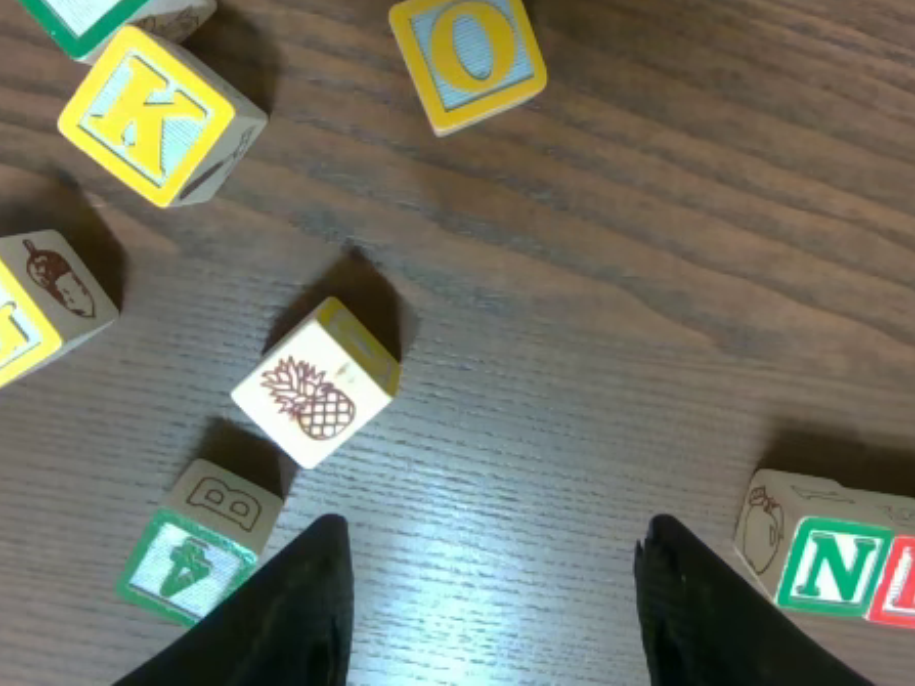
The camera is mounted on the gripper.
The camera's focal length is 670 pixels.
Q1. Grasp planning: width of the pineapple block at pixel (314, 392) in centimeters?
A1. 3.8

Q2. Between the pineapple block at pixel (314, 392) and the plain yellowish cube at pixel (9, 306), how far is it in centimeters?
A2. 7.4

